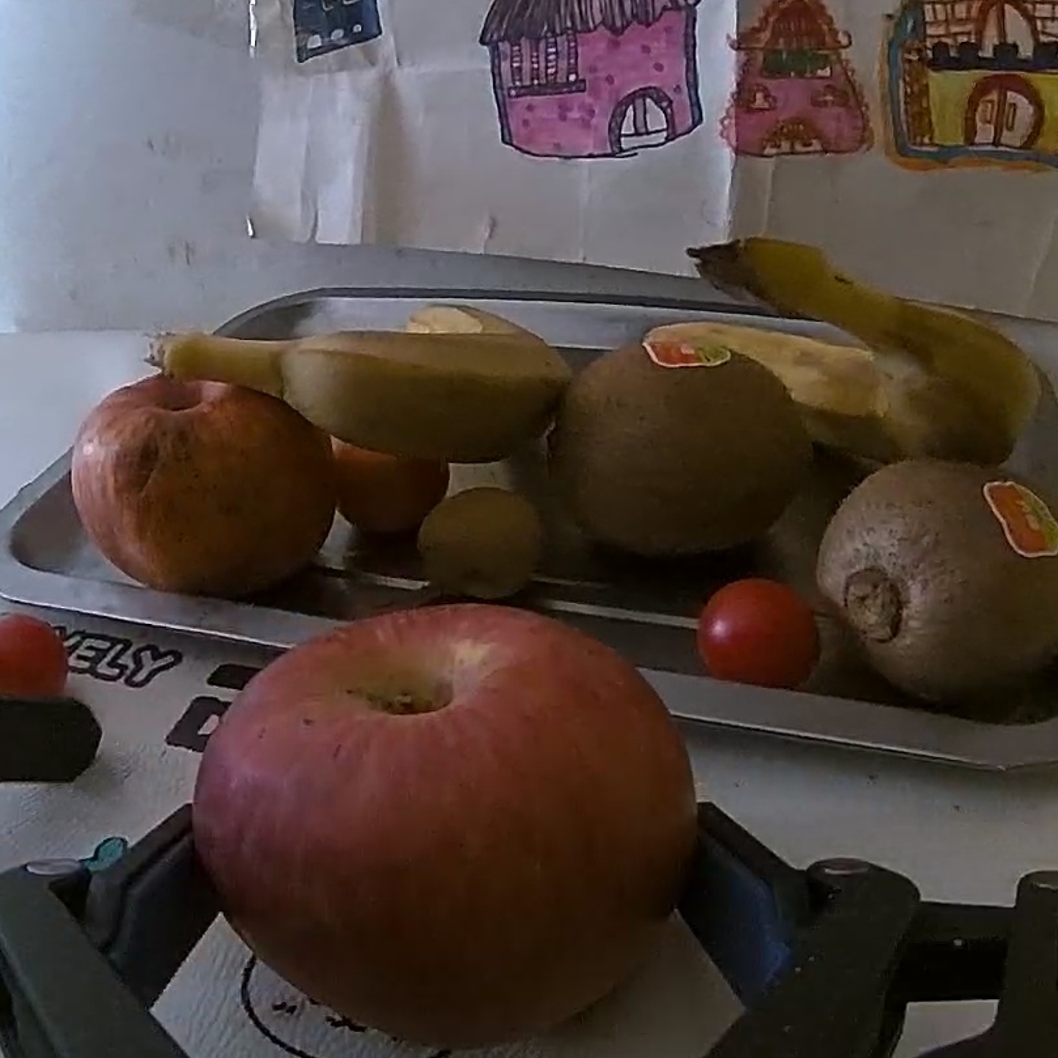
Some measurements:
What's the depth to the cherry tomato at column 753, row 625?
Maybe 19.6 centimeters.
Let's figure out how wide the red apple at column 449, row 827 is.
Roughly 6.0 centimeters.
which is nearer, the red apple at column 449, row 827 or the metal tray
It's the red apple.
